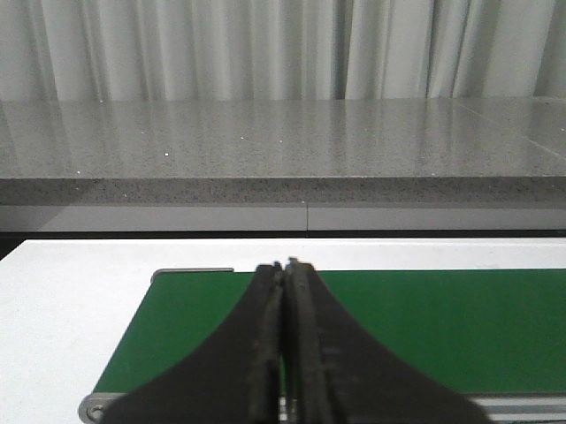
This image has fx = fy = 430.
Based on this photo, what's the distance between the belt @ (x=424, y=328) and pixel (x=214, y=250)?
13.3 in.
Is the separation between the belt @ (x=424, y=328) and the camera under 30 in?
Yes.
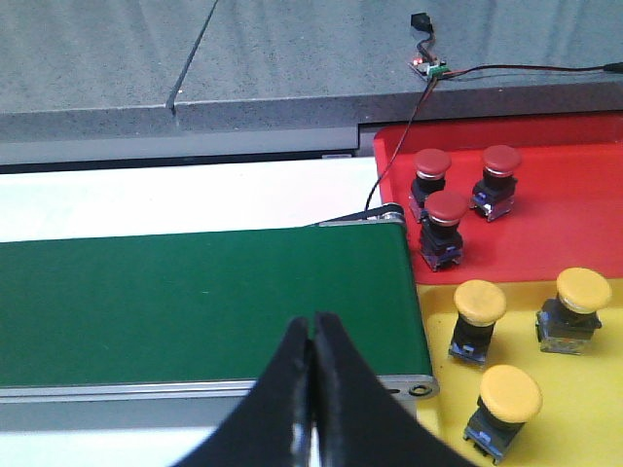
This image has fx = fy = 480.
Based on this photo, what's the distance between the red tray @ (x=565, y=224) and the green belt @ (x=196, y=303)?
15.2 in.
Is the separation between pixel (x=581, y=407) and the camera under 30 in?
Yes.
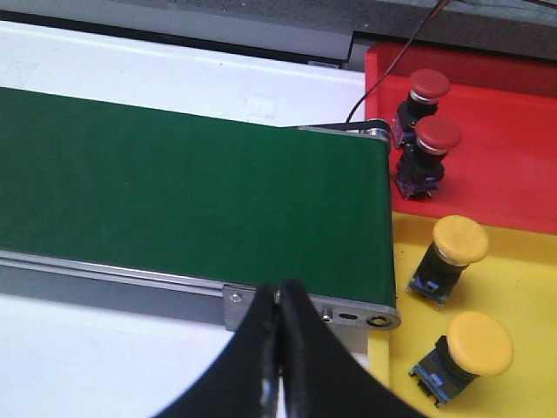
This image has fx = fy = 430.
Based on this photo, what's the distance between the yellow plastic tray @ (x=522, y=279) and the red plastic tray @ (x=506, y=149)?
6.2 in.
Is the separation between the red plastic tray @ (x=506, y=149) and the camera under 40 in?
Yes.
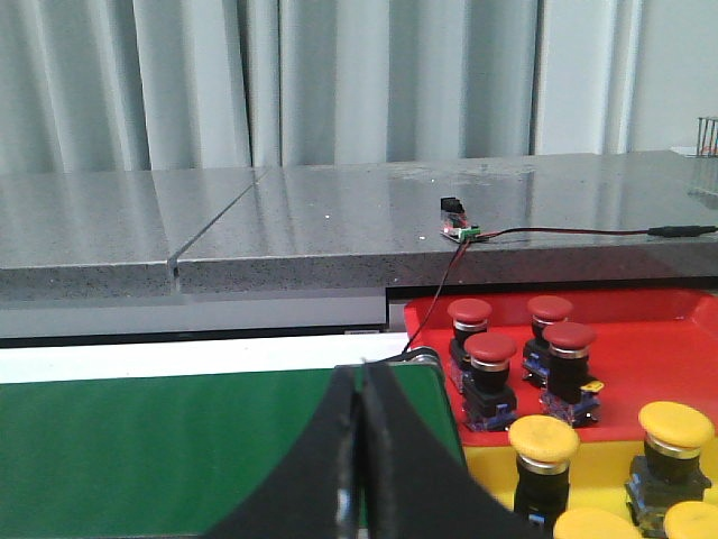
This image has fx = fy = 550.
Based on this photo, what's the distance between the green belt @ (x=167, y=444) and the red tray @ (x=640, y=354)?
17.3 in.
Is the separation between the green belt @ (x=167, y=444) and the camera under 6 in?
No.
